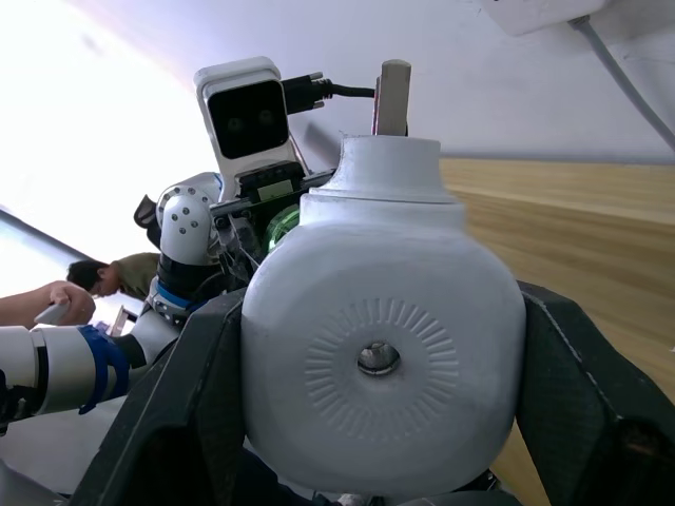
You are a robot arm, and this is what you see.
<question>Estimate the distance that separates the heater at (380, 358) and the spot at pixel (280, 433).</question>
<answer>about 25 mm</answer>
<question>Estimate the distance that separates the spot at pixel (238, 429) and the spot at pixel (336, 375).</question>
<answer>about 22 mm</answer>
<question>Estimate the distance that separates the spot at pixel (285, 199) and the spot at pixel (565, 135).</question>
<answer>about 406 mm</answer>
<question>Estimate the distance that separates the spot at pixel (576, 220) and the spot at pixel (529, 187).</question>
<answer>about 87 mm</answer>
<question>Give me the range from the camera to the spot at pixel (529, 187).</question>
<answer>about 457 mm</answer>
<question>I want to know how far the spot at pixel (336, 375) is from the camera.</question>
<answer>about 80 mm</answer>
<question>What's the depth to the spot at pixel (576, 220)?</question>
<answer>about 383 mm</answer>
